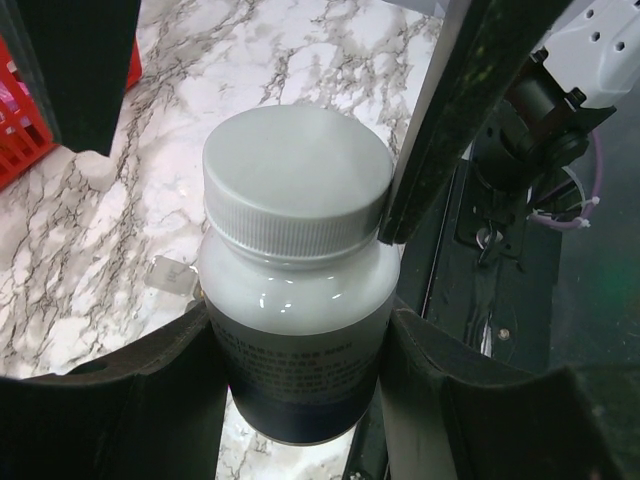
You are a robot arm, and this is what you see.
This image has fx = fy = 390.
Does the gap between the lens and the spot at pixel x=602, y=20 exceed 400 mm? (Y/N) Answer: N.
need distance the spot at pixel x=103, y=244 to the spot at pixel x=579, y=148
Use millimetres. Answer: 436 mm.
how much behind the spot at pixel x=579, y=148 is the spot at pixel x=146, y=174
Use millimetres. Answer: 77 mm.
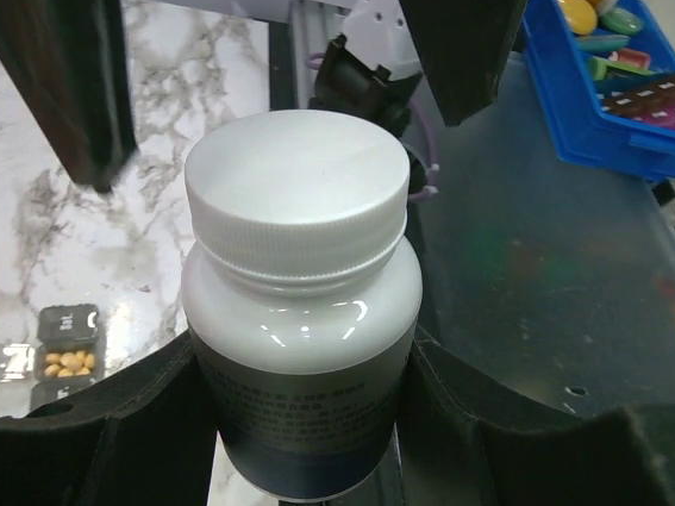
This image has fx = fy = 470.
Does the gap between the lens and the spot at pixel x=66, y=425 exceed 140 mm? (Y/N) Answer: N.
need distance the spot at pixel x=66, y=425 to the spot at pixel x=243, y=438
Use millimetres. Answer: 48 mm.
how much behind the spot at pixel x=331, y=226 is the spot at pixel x=29, y=283
Use millimetres. Answer: 295 mm.
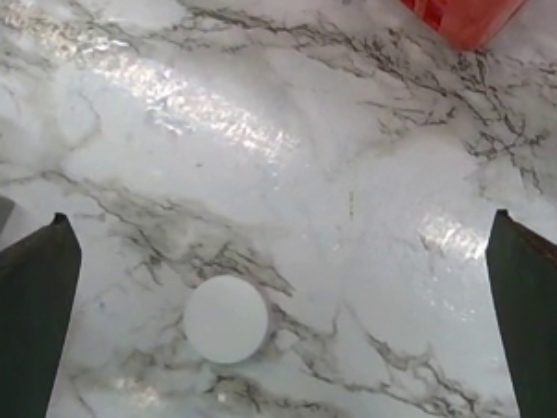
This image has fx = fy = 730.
Does the gap between the lens and the spot at pixel x=97, y=87 exceed 500 mm? (Y/N) Answer: N.
need distance the spot at pixel x=376, y=380 to the spot at pixel x=50, y=47
Use millimetres. Answer: 228 mm.
